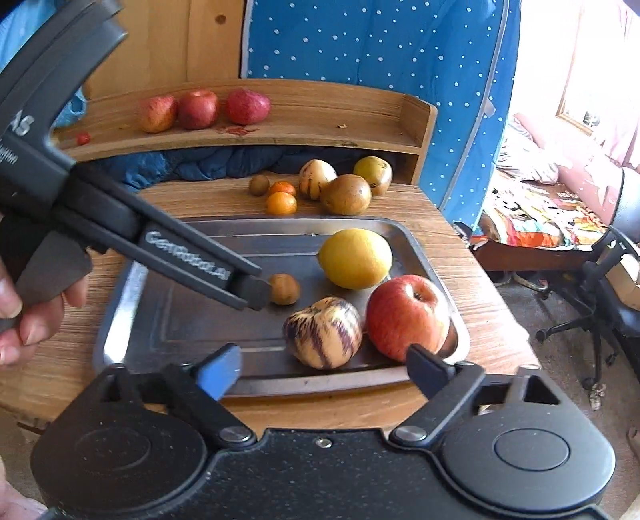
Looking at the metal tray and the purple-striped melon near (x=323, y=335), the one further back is the metal tray.
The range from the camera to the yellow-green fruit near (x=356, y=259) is 245 millimeters.
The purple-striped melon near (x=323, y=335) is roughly 52 millimeters across.
